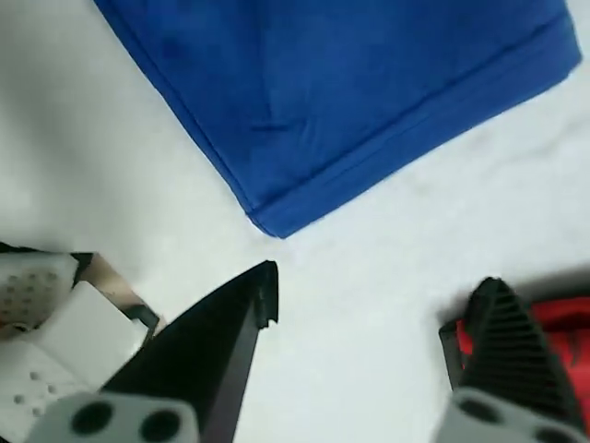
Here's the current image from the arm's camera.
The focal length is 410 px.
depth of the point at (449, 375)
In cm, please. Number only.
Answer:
25.0
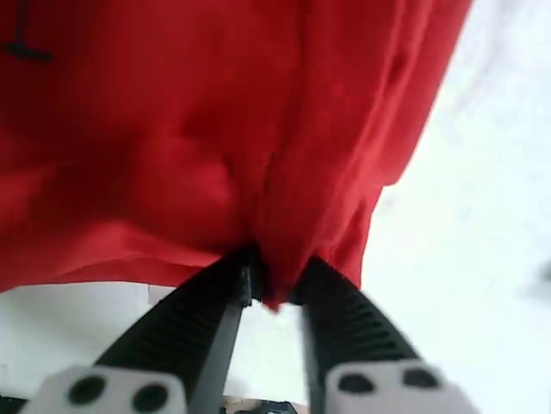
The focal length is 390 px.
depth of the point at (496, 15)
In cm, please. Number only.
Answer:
11.3
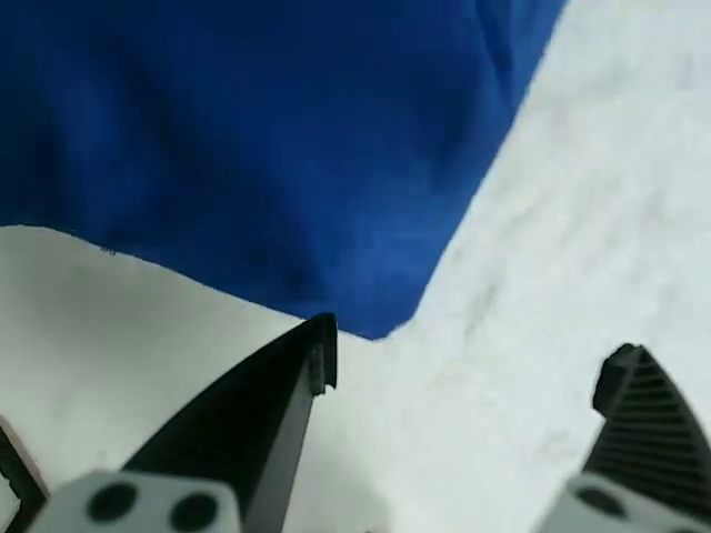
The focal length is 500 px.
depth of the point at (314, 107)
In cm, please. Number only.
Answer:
15.1
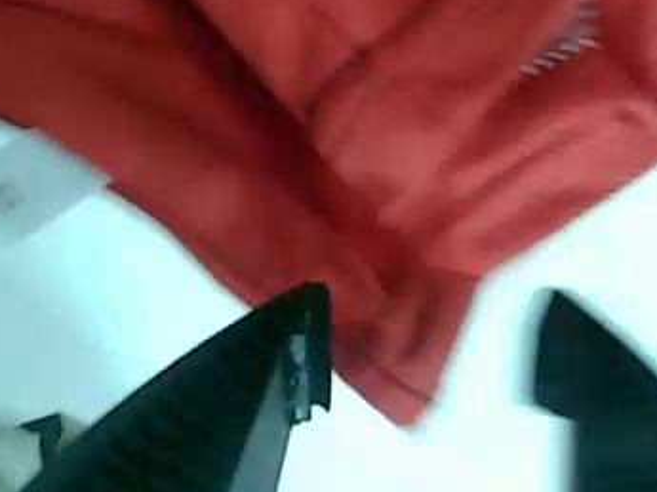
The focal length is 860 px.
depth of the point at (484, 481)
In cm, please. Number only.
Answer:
25.1
